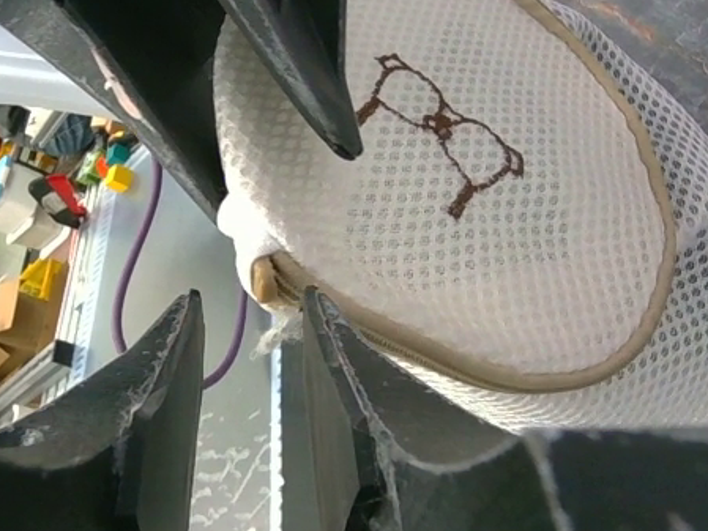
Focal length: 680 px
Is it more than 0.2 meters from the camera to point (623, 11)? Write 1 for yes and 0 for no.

1

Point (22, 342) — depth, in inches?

104.5 inches

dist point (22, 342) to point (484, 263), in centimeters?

285.2 centimeters

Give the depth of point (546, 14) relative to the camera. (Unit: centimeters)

23.8 centimeters

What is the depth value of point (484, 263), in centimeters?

18.4 centimeters

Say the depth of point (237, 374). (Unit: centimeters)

51.5 centimeters

